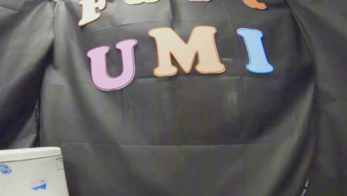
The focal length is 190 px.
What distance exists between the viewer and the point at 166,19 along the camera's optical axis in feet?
2.95

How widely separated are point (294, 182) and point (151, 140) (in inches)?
30.66

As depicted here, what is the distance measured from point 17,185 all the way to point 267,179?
42.68 inches

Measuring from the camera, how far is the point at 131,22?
3.056 ft

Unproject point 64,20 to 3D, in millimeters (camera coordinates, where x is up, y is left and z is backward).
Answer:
(661, 687, -1011)

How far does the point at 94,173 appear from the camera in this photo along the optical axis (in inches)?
31.69

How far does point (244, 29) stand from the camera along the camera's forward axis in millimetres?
853

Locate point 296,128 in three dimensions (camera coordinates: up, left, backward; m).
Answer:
(-0.127, -0.614, -0.757)

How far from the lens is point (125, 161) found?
0.81 m

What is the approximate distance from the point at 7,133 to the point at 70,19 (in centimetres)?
92.1

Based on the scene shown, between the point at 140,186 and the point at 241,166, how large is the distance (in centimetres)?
49.4

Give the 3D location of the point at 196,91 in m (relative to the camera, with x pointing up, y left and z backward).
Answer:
(0.033, -0.103, -0.832)

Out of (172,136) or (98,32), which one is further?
(98,32)

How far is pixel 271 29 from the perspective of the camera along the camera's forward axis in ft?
2.76

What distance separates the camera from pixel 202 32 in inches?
33.91

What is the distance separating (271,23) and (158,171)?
3.552 feet

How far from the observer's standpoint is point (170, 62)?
86.0 centimetres

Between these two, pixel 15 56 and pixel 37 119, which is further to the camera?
pixel 37 119

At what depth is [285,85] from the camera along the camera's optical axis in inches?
31.14

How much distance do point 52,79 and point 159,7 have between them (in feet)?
2.53

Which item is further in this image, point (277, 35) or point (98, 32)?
point (98, 32)
